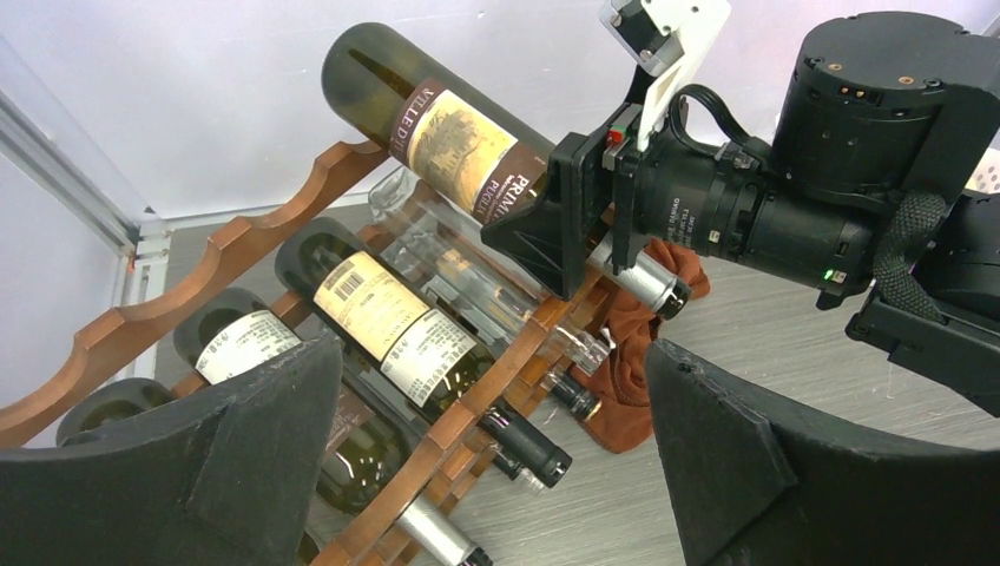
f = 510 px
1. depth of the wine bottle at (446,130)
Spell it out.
three hundred twenty-five millimetres
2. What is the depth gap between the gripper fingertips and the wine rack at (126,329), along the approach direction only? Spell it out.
one hundred millimetres
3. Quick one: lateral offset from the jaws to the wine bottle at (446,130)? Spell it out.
left thirty-two millimetres
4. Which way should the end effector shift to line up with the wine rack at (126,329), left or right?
left
